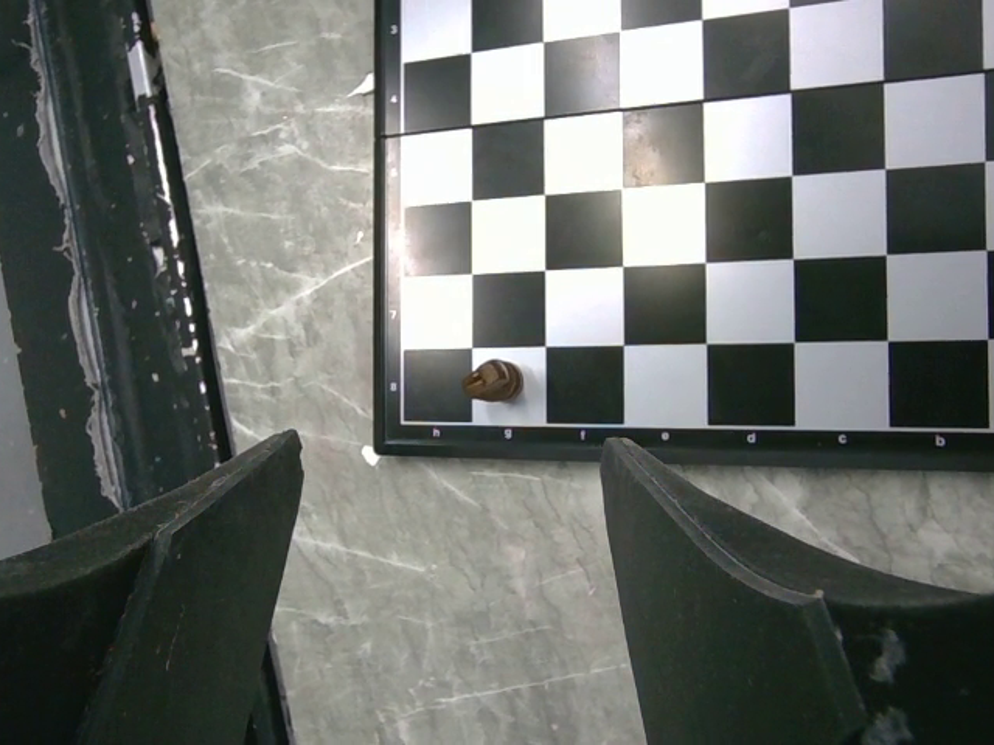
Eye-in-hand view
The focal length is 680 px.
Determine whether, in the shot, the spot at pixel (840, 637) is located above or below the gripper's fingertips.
below
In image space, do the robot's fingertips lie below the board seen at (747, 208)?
yes
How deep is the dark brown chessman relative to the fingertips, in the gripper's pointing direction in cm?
7.6
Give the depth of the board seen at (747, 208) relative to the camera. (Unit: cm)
25.8
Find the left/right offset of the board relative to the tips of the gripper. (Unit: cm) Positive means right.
11.0
